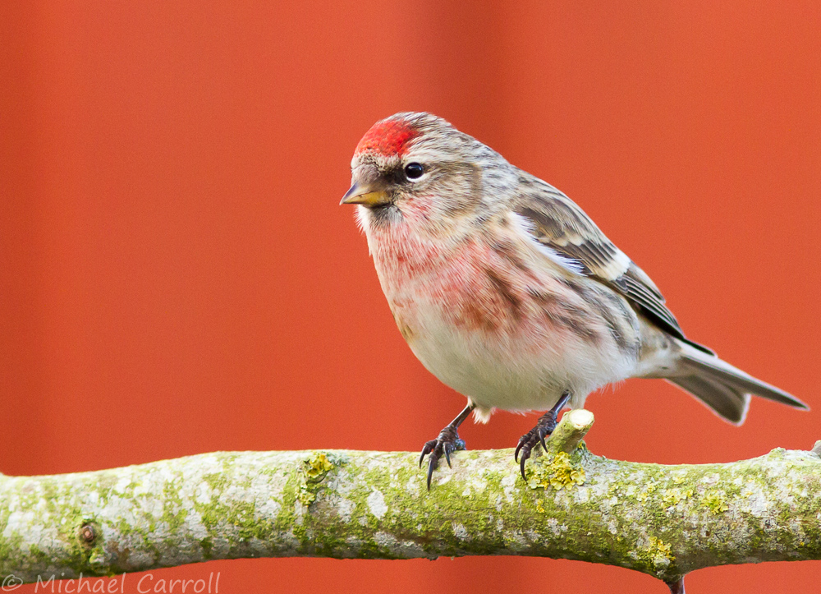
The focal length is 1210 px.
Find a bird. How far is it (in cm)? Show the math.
Pixel: (515, 286)
Opposite edges: (350, 164), (738, 424)
Span in pixels = √((738 − 350)² + (424 − 164)²) = 467 px
Actual span ≈ 10.7 cm
Depth = focal length × actual span / span in pixels = 1210 × 10.7 / 467 = 27.7 cm
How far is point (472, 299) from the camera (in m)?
0.267
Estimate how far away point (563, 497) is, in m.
0.229
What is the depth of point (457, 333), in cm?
26.8
